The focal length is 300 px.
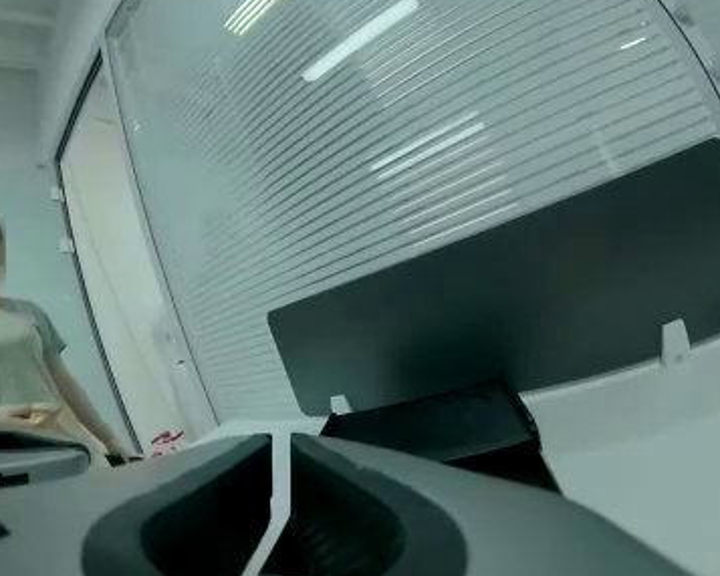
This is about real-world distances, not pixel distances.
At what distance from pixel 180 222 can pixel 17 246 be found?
127.4 cm

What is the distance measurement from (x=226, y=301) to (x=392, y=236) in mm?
430

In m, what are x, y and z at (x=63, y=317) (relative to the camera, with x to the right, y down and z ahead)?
(-1.498, 0.158, 1.088)

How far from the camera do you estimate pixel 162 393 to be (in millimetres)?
1597

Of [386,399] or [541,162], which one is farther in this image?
[386,399]

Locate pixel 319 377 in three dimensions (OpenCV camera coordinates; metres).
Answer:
(-0.073, 0.173, 0.568)

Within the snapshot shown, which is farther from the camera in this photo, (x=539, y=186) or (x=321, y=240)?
(x=321, y=240)

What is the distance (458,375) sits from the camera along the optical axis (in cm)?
46.4

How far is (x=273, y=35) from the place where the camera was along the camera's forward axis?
516 mm

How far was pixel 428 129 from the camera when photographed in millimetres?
452

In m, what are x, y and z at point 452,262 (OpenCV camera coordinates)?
(0.132, -0.035, 0.440)

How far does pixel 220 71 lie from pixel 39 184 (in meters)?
1.538

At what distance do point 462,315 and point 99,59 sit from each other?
5.408ft

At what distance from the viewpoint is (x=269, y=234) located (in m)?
0.602

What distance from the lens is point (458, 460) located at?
0.267 metres

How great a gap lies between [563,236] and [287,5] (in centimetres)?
66.5

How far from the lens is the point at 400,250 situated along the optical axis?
1.657 feet

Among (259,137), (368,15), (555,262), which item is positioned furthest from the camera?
(259,137)

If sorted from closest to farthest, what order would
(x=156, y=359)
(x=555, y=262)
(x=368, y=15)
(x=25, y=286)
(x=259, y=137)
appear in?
(x=555, y=262) < (x=368, y=15) < (x=259, y=137) < (x=25, y=286) < (x=156, y=359)

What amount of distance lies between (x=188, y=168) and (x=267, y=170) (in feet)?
0.907

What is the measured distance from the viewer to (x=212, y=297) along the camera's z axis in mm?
704

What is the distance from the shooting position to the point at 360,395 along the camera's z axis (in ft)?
1.774

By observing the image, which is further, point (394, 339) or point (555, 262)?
point (394, 339)
